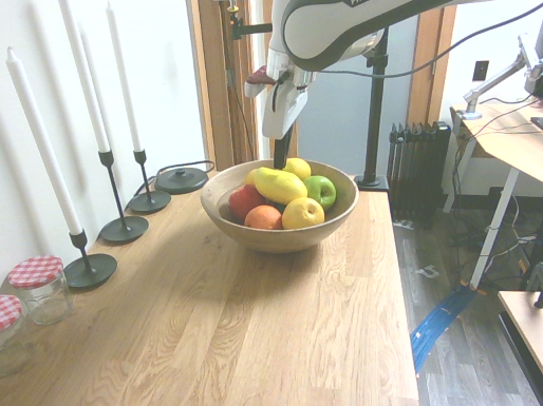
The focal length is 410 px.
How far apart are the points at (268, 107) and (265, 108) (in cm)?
0.6
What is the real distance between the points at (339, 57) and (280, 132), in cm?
16.1
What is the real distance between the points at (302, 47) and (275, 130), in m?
0.155
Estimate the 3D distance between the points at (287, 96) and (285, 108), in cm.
1.8
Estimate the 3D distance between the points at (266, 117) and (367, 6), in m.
0.226
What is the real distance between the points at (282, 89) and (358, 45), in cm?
13.4
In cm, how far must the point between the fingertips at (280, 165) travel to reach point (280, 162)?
1.3
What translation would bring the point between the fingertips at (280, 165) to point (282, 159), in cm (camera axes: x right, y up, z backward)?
0.3, 0.8, 1.9
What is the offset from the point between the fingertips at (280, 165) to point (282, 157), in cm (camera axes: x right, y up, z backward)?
0.2, 1.2, 2.2
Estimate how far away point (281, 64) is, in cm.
66.5
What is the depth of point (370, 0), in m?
0.479
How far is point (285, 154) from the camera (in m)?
0.780
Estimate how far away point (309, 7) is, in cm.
51.5
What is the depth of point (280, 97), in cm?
64.3
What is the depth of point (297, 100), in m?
0.722
